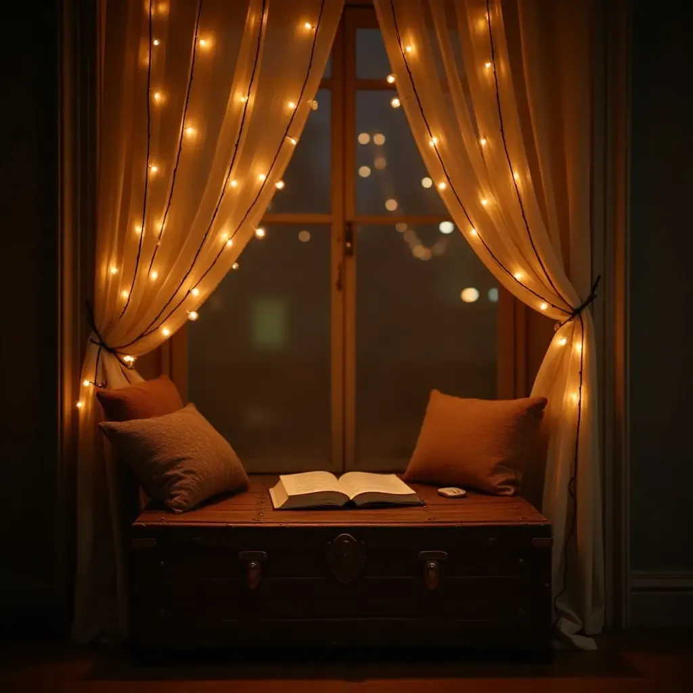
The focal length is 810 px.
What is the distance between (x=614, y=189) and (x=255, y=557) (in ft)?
5.72

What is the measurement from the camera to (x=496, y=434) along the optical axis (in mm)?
2738

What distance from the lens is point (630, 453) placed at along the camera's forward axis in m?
2.93

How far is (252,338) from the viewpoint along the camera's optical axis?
3309mm

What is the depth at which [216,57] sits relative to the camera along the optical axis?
2.80 meters

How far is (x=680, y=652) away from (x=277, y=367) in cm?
177

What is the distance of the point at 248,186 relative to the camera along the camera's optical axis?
109 inches

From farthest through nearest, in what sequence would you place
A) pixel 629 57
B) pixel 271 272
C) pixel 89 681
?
pixel 271 272 > pixel 629 57 > pixel 89 681

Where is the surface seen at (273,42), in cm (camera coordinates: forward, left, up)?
(277, 25, 104)

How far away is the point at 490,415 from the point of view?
110 inches

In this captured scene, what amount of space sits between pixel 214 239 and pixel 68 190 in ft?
1.74

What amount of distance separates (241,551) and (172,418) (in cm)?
50

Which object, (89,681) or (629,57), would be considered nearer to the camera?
(89,681)

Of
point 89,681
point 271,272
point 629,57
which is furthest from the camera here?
point 271,272

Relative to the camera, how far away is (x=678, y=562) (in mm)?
2932

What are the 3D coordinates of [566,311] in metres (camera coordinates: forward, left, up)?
(2.80, -0.76, 0.12)

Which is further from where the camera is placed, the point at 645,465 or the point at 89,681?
the point at 645,465

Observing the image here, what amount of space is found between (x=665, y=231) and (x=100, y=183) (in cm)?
200

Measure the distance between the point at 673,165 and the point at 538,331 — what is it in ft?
2.51

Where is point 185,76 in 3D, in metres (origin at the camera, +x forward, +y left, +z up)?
(2.77, 0.55, 0.92)

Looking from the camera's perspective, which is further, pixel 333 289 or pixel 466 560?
pixel 333 289

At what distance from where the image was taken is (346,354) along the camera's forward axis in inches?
127

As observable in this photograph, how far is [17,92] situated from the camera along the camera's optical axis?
287 cm
